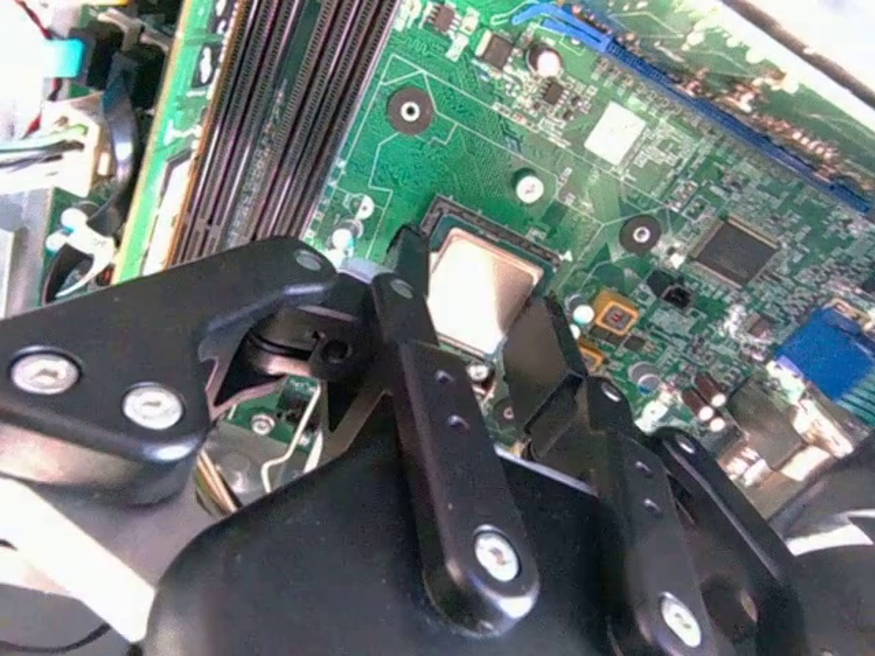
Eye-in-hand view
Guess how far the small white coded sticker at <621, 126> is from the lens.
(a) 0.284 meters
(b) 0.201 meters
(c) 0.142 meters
(c)
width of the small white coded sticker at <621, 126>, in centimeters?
1.1 centimeters
